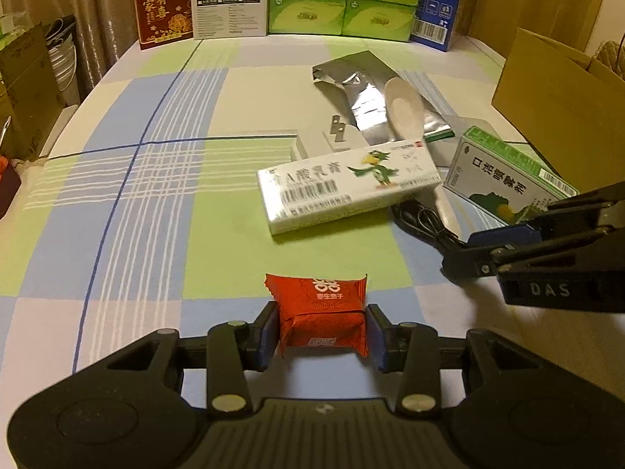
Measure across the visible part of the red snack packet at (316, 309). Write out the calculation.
Real span ≈ 3.2 cm
Opposite edges: (315, 346), (317, 279)
Span in the image = sqrt((317 - 315)^2 + (346 - 279)^2) = 67 px
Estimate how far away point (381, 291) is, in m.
0.203
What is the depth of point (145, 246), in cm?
20.8
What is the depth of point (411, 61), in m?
0.470
